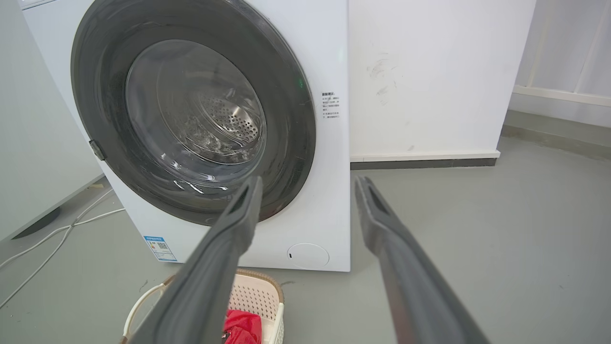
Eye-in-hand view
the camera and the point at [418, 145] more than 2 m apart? no
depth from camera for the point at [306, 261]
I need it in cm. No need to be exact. 66 cm
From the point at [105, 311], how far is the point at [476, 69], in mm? 1494 mm
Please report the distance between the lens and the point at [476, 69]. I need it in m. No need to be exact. 0.89 m
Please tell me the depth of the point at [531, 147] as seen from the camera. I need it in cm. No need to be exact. 116 cm
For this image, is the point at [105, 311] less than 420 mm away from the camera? no
